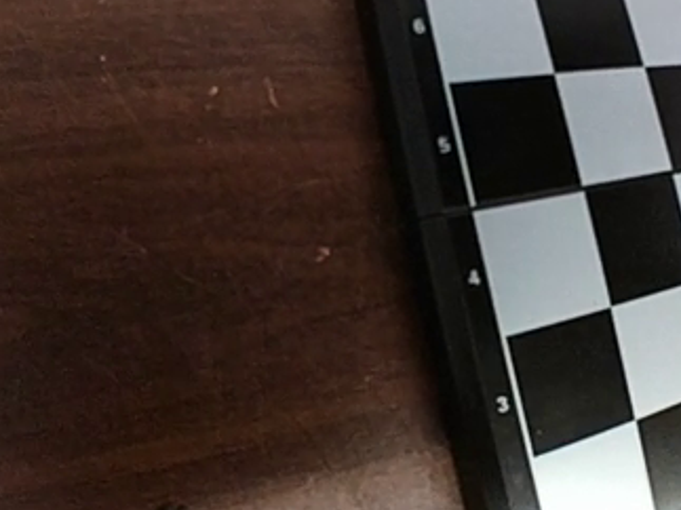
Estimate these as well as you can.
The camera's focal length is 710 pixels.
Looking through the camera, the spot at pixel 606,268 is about 17.6 cm away.
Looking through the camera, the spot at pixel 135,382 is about 16.5 cm away.
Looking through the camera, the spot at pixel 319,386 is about 17.4 cm away.
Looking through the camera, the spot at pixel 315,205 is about 17.9 cm away.
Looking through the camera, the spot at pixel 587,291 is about 17.4 cm away.
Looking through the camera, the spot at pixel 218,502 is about 16.5 cm away.
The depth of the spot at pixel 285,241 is 17.6 cm.
